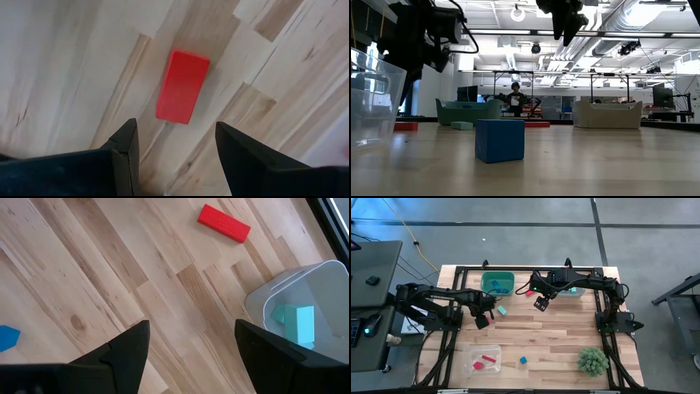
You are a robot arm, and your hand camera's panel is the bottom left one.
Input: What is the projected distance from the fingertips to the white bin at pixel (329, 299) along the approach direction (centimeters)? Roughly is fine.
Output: approx. 20 cm
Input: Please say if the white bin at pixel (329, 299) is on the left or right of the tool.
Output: right
